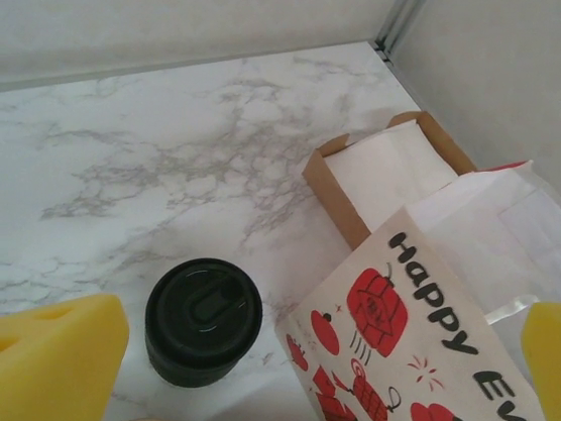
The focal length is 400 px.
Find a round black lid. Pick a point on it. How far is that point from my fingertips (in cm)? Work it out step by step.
Where the fingertips would meet: pixel (325, 319), depth ≈ 9.5 cm
Round black lid: pixel (205, 306), depth ≈ 29.8 cm
Forward = object depth − fingertip depth = 29.8 − 9.5 = 20.3 cm
Right of the fingertips ≈ -8.9 cm
Down from the fingertips ≈ 5.4 cm
Distance = √(forward² + right² + down²) = √(20.3² + (-8.9)² + 5.4²) = 22.8 cm
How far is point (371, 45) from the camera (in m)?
0.75
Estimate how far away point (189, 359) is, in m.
0.28
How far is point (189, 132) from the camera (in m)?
0.49
